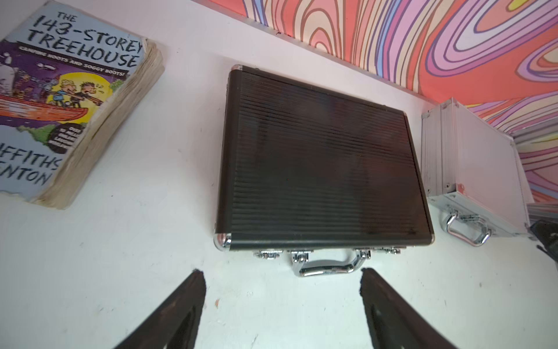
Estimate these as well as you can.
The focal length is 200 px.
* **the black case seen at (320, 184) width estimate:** 20 cm
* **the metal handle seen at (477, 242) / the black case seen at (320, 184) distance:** 40 cm
